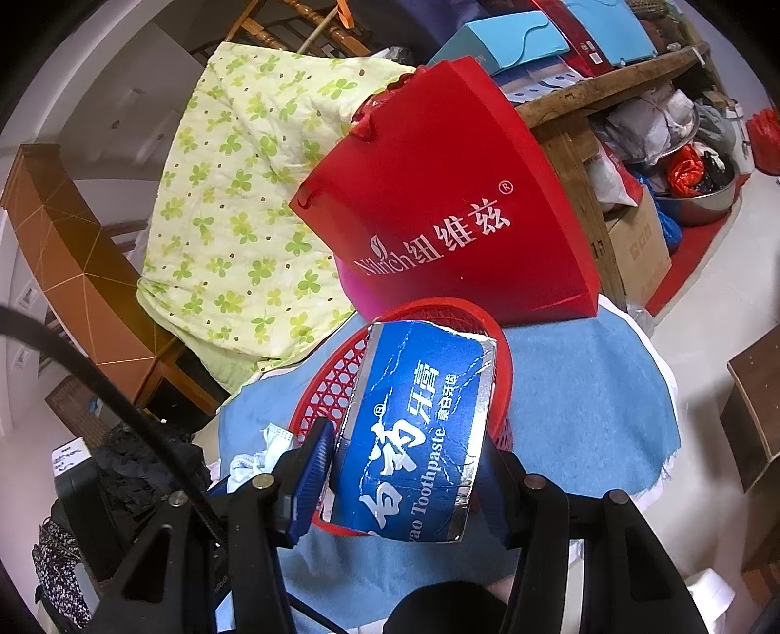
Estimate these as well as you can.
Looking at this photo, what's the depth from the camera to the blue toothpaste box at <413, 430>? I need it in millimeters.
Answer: 103mm.
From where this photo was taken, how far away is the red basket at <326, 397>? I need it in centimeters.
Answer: 35.0cm.
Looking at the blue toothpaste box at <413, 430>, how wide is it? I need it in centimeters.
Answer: 5.1cm.
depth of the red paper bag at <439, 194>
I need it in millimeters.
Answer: 271mm.
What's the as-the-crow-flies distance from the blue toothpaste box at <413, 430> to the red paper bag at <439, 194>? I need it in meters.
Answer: 0.249m.
